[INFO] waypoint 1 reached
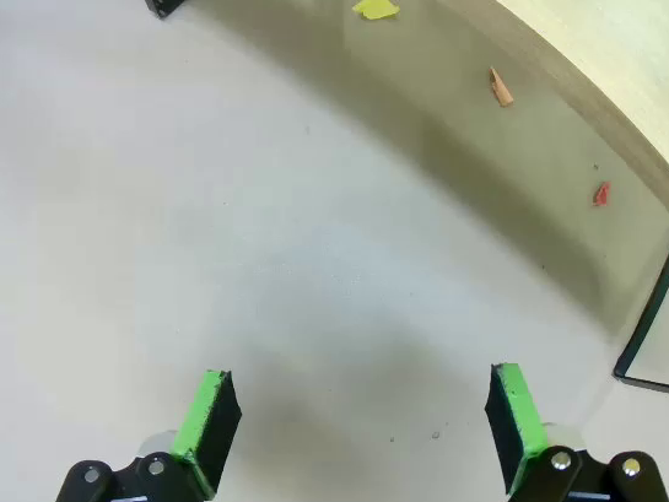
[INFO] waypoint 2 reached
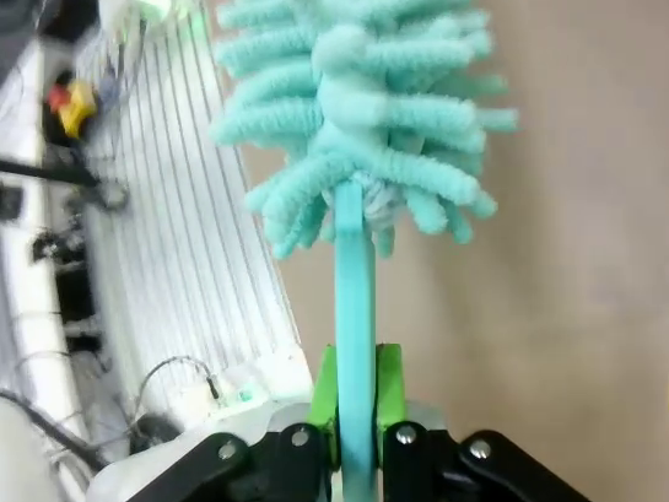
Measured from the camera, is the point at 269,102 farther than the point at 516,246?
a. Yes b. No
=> b
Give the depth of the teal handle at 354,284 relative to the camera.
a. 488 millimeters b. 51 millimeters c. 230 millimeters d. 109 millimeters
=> d
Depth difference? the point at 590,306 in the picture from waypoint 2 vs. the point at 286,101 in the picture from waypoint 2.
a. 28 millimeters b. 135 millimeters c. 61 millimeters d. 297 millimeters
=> b
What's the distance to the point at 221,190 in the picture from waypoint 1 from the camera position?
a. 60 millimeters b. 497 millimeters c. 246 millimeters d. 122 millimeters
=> c
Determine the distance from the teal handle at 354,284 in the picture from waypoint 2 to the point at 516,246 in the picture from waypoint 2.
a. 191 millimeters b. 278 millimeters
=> a
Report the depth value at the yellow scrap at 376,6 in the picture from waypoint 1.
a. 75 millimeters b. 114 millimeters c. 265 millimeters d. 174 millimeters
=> c
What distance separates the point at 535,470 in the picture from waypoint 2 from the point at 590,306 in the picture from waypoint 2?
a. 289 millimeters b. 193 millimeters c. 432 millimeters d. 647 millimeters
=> b
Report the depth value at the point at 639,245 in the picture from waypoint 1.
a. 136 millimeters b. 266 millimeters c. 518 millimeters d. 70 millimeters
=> b
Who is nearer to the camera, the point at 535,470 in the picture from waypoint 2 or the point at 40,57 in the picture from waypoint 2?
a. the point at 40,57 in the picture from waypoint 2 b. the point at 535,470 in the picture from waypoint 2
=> b
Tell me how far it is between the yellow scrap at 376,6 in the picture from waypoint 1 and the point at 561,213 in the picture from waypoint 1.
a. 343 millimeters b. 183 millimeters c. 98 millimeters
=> b
